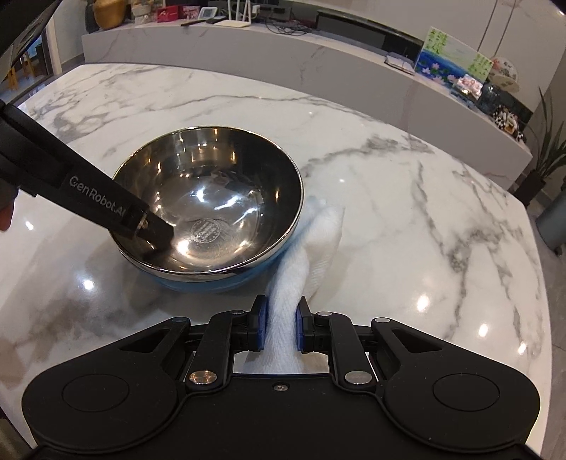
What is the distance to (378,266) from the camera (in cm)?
22.7

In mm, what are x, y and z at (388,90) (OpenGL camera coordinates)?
(518, 721, -1070)

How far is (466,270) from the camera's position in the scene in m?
0.239

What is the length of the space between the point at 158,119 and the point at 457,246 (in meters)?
0.417

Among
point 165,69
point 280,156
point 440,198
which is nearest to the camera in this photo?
point 280,156

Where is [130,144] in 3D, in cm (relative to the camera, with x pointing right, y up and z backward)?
(-18.8, 11.7, -27.7)

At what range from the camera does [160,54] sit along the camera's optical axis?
4.341 feet

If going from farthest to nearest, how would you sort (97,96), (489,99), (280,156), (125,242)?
1. (489,99)
2. (97,96)
3. (280,156)
4. (125,242)

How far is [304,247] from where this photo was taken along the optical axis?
0.152m

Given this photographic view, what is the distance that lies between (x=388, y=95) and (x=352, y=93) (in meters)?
0.185

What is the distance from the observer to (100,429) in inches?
1.26

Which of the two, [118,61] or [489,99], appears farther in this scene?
[118,61]

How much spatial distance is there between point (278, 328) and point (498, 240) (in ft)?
1.137

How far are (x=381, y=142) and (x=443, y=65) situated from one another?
47.96 inches

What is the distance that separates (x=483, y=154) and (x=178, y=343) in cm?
153.9

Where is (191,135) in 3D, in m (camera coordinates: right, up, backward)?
(-0.068, 0.078, -0.181)

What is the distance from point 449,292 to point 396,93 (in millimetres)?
1198

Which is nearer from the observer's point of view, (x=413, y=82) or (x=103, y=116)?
(x=103, y=116)

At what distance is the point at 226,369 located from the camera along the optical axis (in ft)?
0.198

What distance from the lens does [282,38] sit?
3.480 ft

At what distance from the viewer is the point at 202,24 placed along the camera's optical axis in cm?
113.6

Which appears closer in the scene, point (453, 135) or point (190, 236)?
point (190, 236)

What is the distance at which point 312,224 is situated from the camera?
16.1cm
